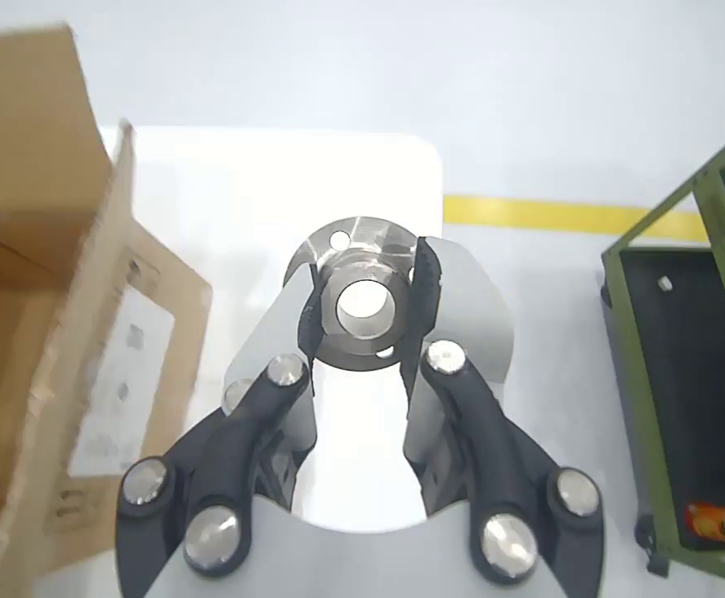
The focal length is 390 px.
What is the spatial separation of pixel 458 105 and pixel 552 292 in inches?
28.03

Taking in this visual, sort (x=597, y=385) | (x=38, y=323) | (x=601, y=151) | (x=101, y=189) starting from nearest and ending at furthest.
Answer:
1. (x=101, y=189)
2. (x=38, y=323)
3. (x=597, y=385)
4. (x=601, y=151)

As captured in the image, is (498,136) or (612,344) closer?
(612,344)

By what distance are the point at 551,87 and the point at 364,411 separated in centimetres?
139.5

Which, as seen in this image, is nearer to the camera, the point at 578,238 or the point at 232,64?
the point at 578,238

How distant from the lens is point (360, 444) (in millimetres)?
383

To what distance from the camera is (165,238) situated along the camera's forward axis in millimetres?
468

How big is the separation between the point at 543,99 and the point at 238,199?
1238 mm

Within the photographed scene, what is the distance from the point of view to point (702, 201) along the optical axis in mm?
648

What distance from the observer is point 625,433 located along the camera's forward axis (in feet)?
3.02

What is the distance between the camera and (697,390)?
79.9 centimetres

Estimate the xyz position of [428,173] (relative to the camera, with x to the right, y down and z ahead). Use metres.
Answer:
(0.080, -0.155, 0.471)

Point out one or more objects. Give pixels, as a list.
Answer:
- metal flanged fitting [353,238]

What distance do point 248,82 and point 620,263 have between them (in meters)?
1.32

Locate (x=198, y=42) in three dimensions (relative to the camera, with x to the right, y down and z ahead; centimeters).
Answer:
(-64.5, -99.6, 144.7)

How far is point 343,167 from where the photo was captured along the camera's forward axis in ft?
1.59

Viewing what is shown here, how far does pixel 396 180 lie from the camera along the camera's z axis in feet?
1.55

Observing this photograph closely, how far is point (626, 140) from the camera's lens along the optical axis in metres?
1.19
